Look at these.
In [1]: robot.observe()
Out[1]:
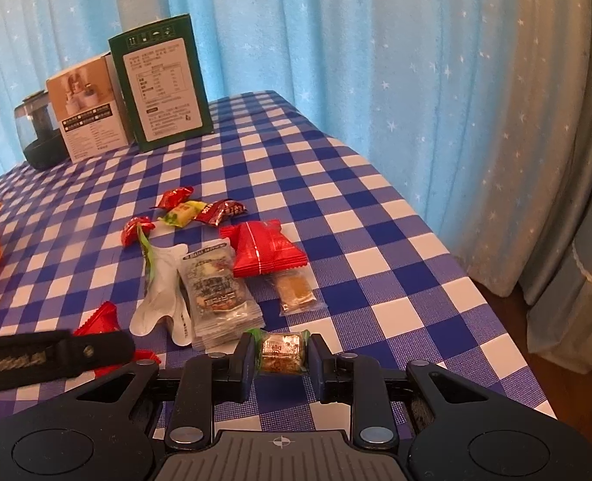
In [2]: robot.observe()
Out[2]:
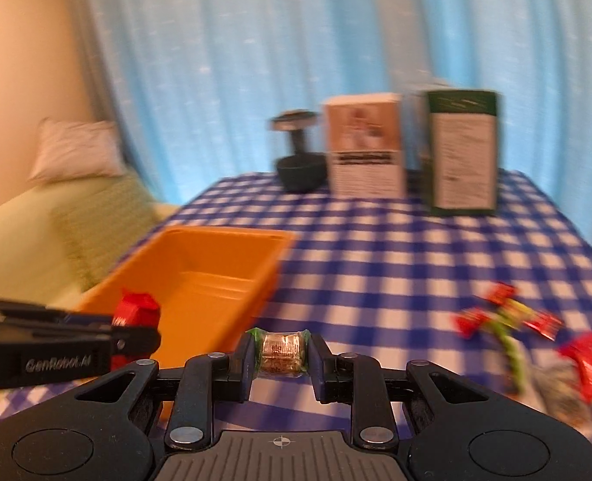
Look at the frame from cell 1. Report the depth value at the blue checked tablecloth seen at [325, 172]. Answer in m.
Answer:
0.358 m
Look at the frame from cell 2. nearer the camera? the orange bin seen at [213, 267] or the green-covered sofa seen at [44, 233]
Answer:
the orange bin
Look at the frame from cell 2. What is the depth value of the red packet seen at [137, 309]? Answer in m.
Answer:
0.188 m
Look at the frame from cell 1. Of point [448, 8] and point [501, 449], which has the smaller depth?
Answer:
point [501, 449]
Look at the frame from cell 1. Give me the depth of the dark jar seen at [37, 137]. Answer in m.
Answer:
0.495 m
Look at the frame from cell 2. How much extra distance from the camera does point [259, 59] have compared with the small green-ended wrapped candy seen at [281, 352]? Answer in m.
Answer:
0.739 m
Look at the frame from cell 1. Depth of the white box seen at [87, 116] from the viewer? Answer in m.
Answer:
0.471 m
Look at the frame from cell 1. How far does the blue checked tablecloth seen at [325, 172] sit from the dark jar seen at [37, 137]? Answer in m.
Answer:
0.607 m
